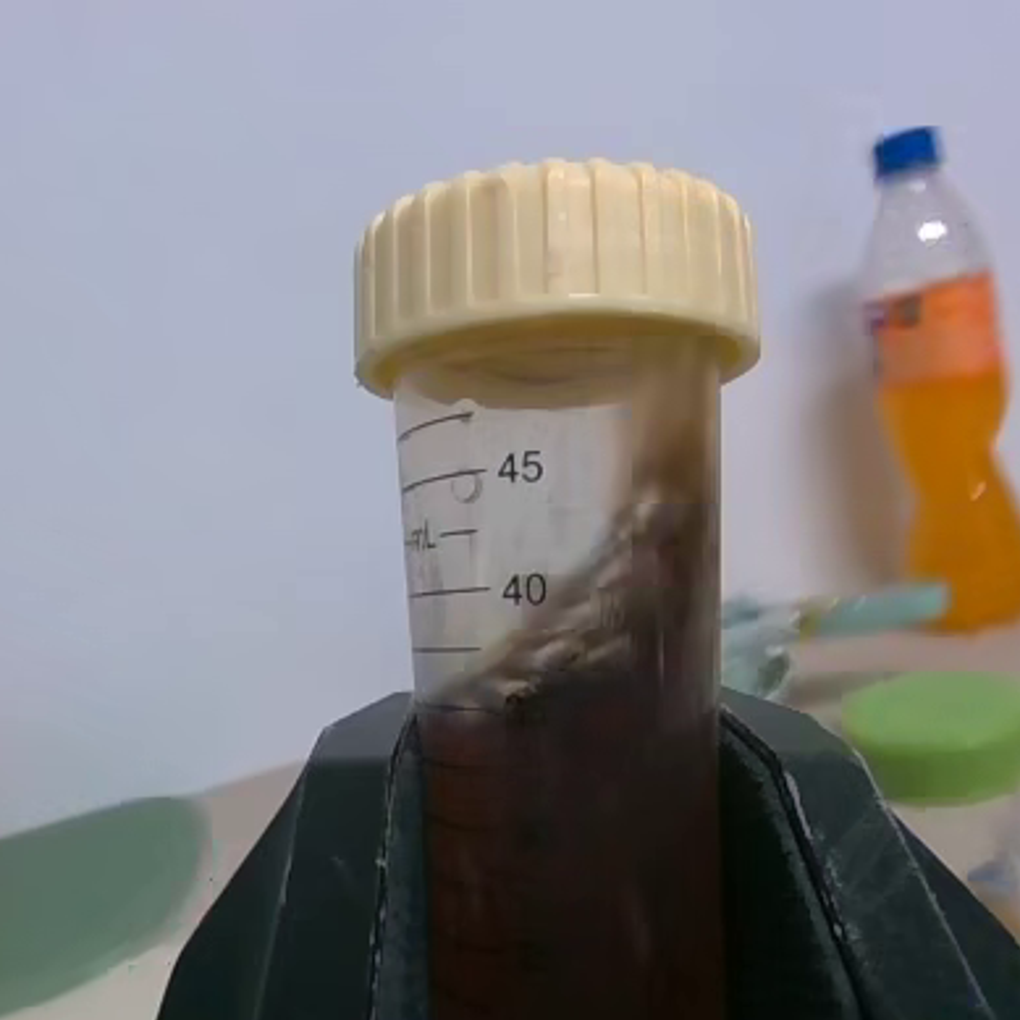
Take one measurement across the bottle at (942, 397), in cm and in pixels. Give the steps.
Real span ~ 24.9 cm
Opposite edges: (905, 133), (975, 626)
Apparent span = sqrt((975 - 905)**2 + (626 - 133)**2) = 498 px
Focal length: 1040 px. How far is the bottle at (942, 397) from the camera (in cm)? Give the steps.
Depth = focal length * real span / apparent span = 1040 * 24.9 / 498 = 52.0 cm
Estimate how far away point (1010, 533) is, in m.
0.534
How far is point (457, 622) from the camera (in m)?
0.080
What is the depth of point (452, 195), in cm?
7.3
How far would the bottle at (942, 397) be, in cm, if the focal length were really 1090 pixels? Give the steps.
Depth = focal length * real span / apparent span = 1090 * 24.9 / 498 = 54.5 cm
